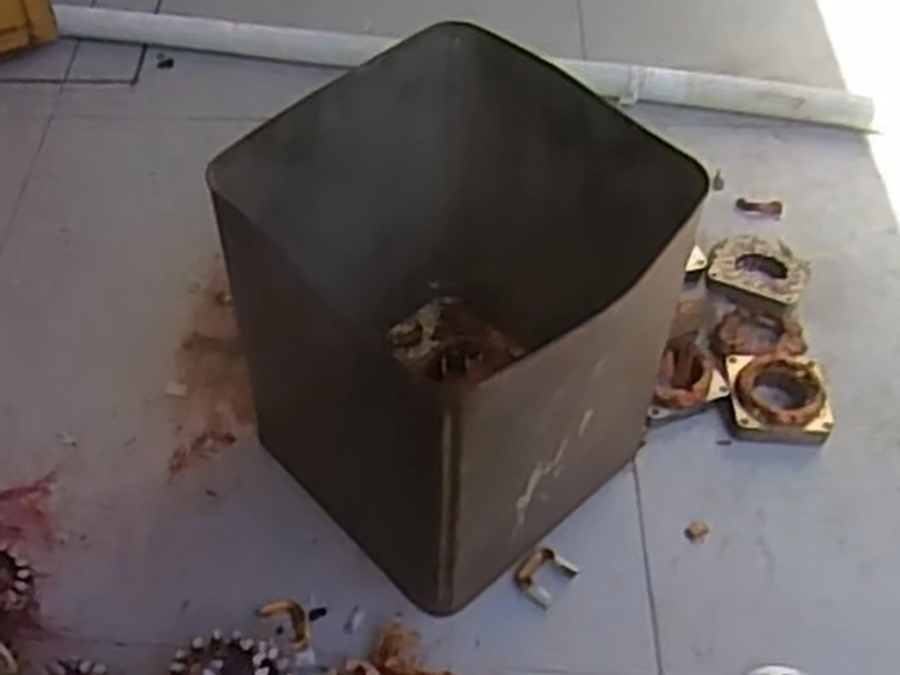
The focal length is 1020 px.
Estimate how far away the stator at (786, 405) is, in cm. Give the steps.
Edge pixels: (726, 409), (833, 409)
Physical size ≈ 8.8 cm
Apparent size = 833 - 726 = 107 px
Distance from the camera = focal length * physical size / apparent size = 1020 * 8.8 / 107 = 83.9 cm
